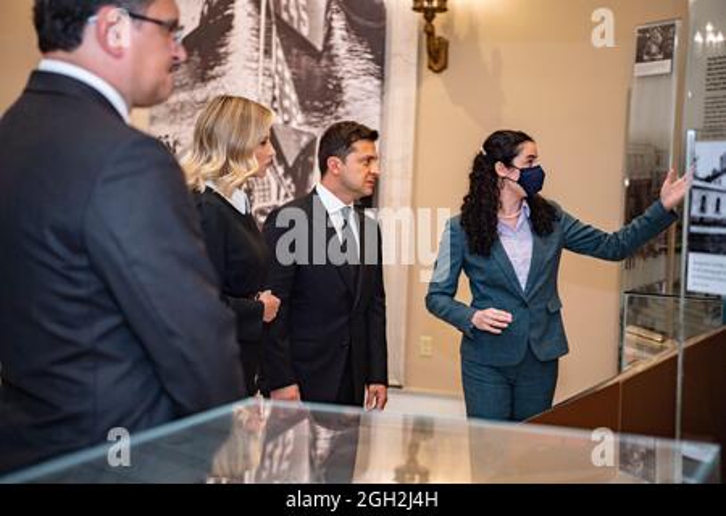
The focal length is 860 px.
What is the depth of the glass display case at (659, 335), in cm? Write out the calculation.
Opposite edges: (620, 323), (722, 323)
True size ≈ 38.1 cm
Size in the image = 722 − 620 = 102 px
Distance from the camera = focal length × true size / size in the image = 860 × 38.1 / 102 = 321.2 cm
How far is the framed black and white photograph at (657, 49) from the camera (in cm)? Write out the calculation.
Opposite edges: (655, 23), (655, 75)
True size ≈ 25.6 cm
Size in the image = 75 − 23 = 52 px
Distance from the camera = focal length × true size / size in the image = 860 × 25.6 / 52 = 423.4 cm
